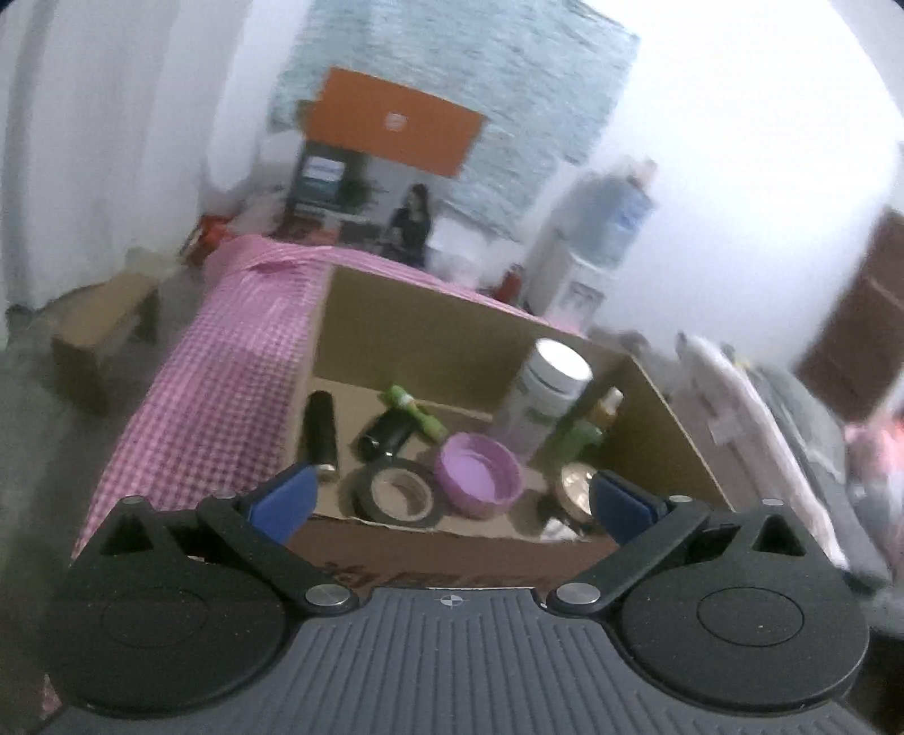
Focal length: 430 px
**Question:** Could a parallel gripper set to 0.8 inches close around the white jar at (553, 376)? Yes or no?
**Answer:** No

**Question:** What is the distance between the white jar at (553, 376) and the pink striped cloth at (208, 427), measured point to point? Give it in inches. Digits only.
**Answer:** 10.6

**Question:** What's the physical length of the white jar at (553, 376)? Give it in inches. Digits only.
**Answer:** 4.0

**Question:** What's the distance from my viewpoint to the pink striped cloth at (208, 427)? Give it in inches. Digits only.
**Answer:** 10.7

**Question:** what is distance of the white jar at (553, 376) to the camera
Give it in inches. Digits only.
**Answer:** 13.2

